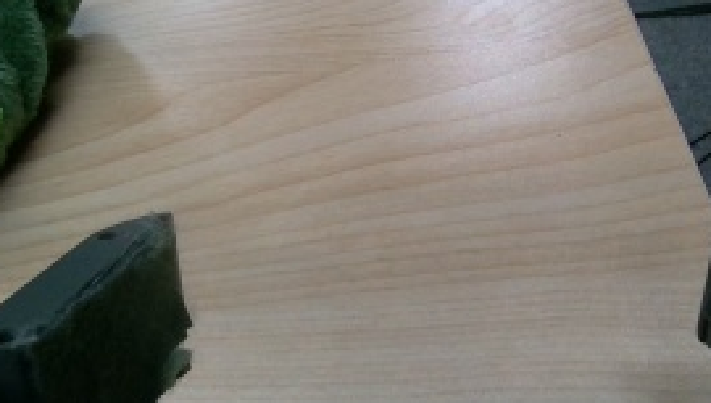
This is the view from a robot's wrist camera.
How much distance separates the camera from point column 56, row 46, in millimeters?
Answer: 233 mm
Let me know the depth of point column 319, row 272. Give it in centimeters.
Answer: 13.9 cm
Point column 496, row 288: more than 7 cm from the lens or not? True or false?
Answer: true
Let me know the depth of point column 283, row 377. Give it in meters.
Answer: 0.124 m
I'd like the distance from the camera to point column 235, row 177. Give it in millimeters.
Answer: 165 mm
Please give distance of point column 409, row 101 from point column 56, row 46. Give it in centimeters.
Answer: 15.1 cm
